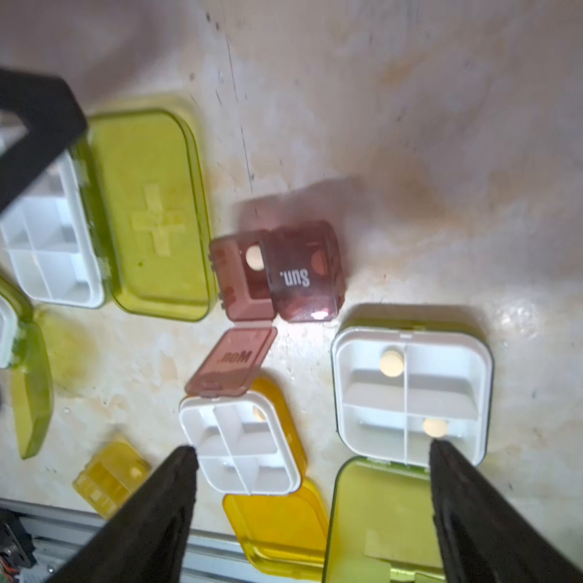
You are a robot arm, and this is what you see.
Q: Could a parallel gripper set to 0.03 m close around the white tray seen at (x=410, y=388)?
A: no
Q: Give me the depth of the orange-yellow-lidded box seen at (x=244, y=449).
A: ~0.191 m
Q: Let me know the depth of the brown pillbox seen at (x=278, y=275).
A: ~0.141 m
